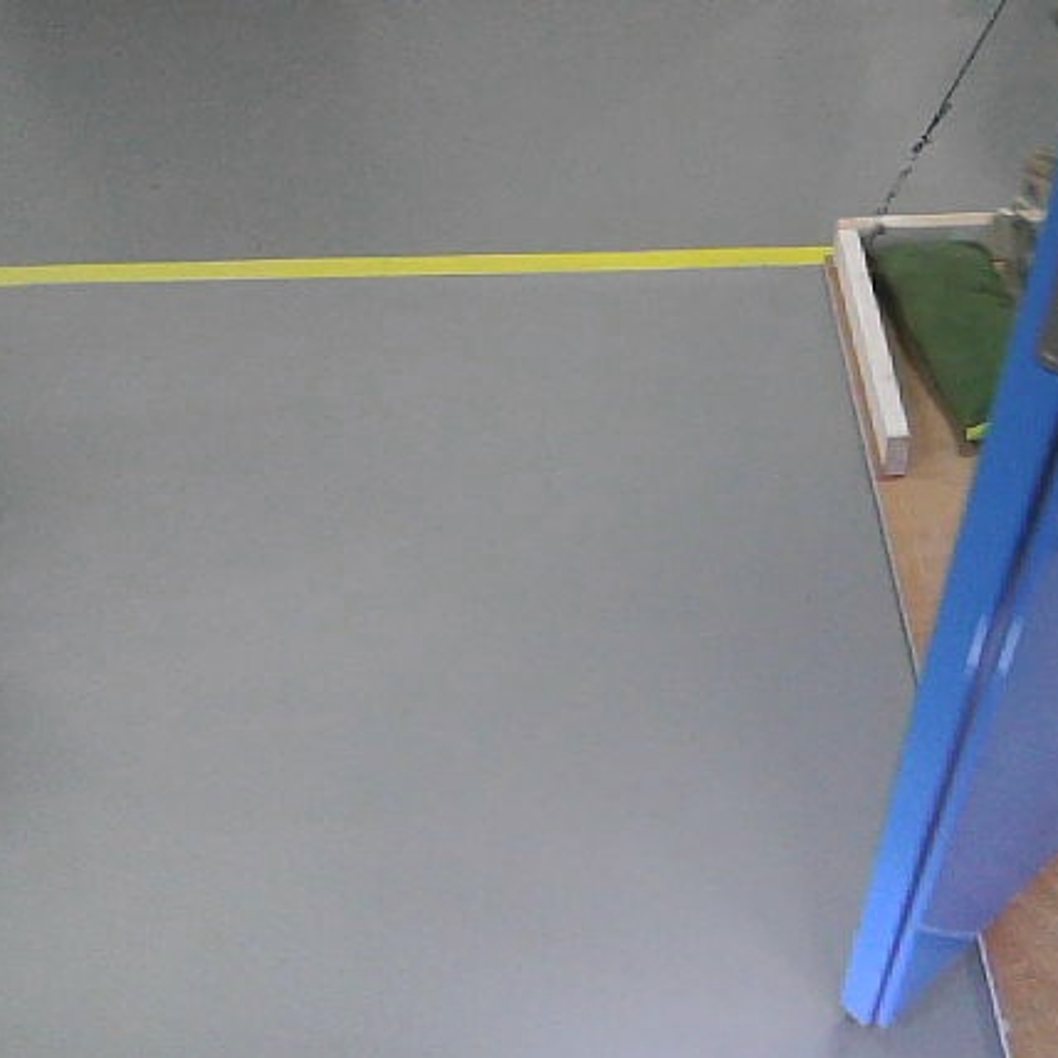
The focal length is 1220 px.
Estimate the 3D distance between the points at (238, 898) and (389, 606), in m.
0.437
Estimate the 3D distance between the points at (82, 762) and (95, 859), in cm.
14.0
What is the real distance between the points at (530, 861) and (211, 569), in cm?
69.0
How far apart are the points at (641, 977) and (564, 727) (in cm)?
34.3
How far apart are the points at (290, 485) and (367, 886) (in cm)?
69.1
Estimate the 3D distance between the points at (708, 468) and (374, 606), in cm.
52.6
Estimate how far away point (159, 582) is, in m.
1.698
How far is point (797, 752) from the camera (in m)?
1.501
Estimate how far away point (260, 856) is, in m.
1.440
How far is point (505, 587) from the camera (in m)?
1.678
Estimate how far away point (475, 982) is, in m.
1.320
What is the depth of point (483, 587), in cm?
168.6
